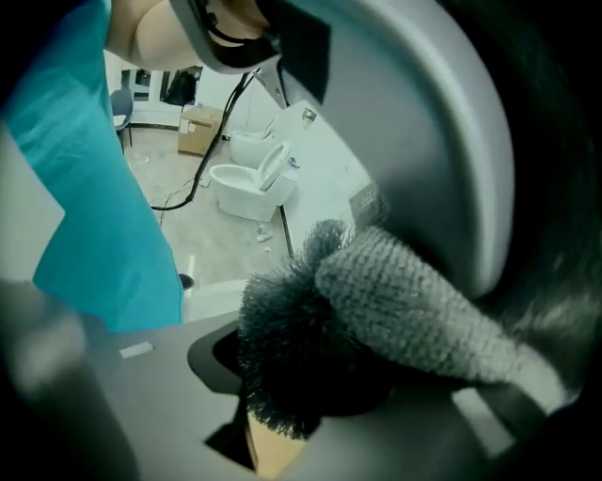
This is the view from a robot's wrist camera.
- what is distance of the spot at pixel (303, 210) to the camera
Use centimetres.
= 131.3
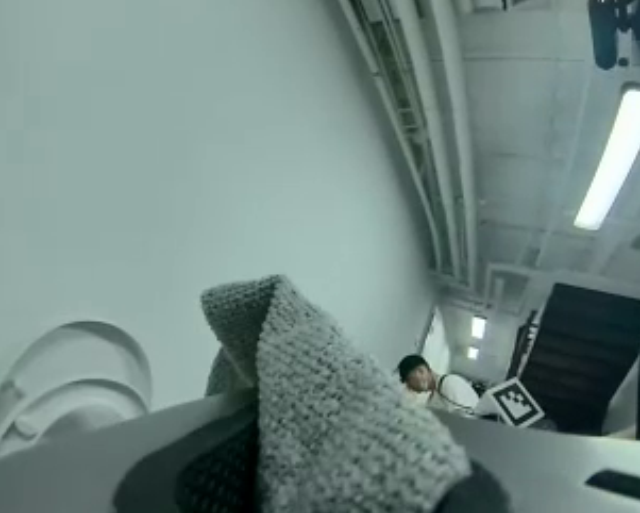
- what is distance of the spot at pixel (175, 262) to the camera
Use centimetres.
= 93.4
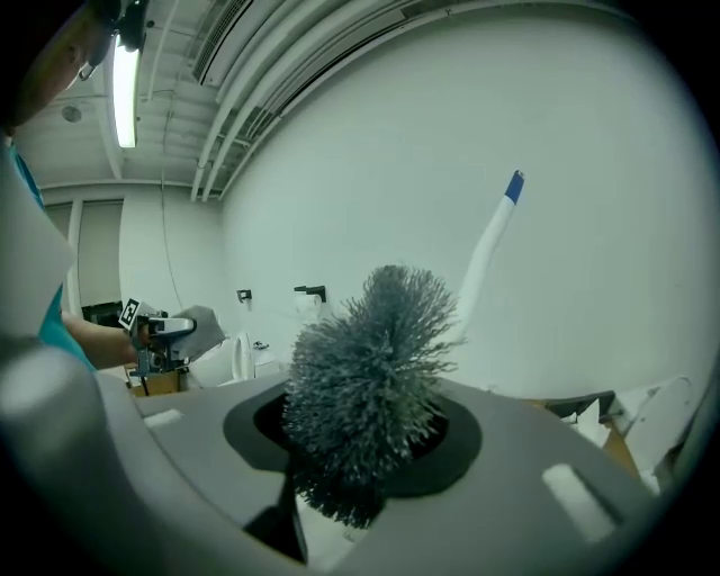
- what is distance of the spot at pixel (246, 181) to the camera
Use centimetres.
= 150.9
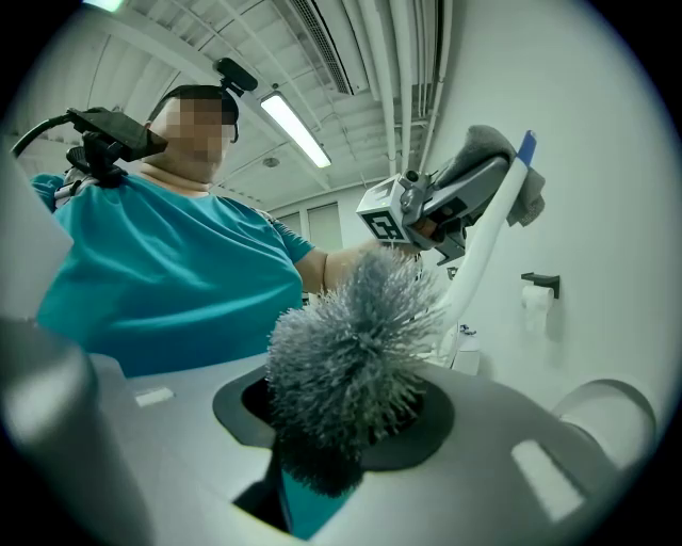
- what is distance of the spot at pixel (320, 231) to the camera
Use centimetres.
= 330.5
